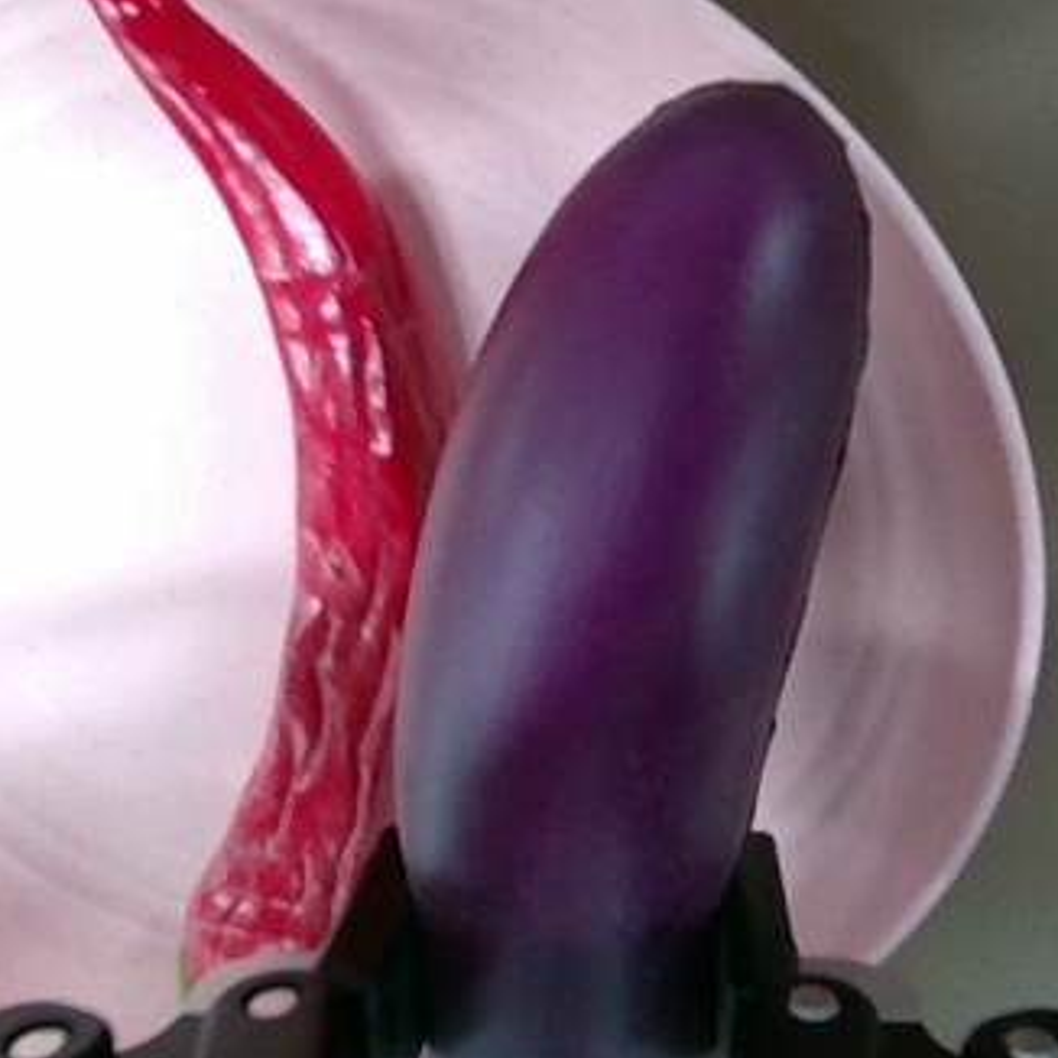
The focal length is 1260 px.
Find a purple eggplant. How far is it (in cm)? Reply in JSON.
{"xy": [647, 442], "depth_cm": 11.0}
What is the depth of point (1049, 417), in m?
0.177
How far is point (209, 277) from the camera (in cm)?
17.1
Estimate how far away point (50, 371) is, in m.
0.178
